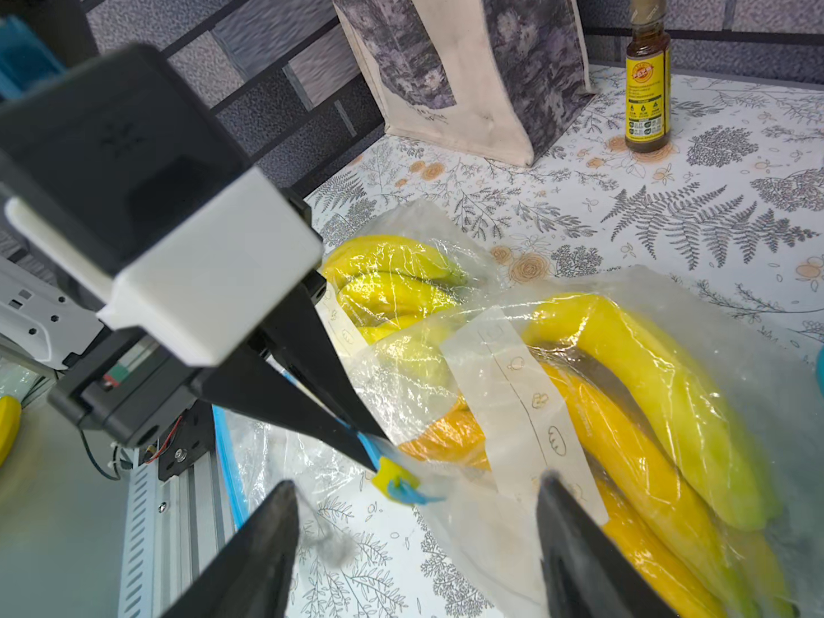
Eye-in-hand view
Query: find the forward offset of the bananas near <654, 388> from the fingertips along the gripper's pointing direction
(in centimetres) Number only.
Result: 9.9
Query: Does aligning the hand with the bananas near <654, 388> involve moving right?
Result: yes
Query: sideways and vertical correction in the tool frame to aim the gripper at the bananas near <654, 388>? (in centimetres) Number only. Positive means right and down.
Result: [13.1, 5.1]
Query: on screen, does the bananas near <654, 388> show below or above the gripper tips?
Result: above
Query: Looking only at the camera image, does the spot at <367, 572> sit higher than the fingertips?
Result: no
